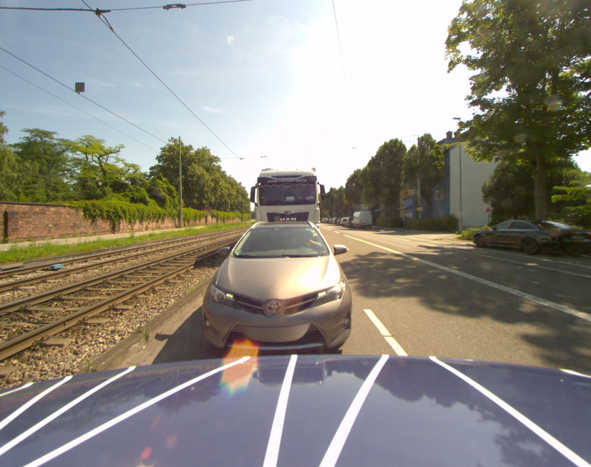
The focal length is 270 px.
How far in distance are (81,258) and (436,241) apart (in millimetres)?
19991

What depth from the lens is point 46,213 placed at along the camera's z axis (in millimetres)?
15635

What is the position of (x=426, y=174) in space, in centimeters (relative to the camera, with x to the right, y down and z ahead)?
(1442, -651, 2952)

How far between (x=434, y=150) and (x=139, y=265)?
3008 centimetres

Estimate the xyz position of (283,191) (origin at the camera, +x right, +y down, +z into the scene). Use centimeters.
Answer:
(-53, -190, 1212)

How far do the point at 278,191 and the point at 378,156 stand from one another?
33.4 m

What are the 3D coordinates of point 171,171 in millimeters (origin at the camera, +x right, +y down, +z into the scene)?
(-24891, -12457, 53402)

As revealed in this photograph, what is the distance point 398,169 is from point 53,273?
129 feet

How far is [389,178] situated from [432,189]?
902 cm

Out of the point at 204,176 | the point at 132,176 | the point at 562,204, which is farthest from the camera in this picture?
the point at 204,176

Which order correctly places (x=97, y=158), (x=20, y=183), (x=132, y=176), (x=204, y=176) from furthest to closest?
(x=204, y=176)
(x=132, y=176)
(x=97, y=158)
(x=20, y=183)

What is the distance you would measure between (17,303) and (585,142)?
73.4ft

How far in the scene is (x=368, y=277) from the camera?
7231mm

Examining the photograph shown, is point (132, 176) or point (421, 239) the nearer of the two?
point (421, 239)

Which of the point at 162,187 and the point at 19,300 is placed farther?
the point at 162,187

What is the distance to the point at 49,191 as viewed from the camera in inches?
2099

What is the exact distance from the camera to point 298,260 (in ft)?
13.7

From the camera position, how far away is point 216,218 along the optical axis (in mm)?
54403

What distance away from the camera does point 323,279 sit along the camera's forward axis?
3.17 meters

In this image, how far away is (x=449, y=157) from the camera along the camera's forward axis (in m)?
30.9

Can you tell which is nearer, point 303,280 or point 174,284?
point 303,280

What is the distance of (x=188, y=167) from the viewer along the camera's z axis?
1932 inches

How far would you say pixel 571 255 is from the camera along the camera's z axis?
36.5 ft
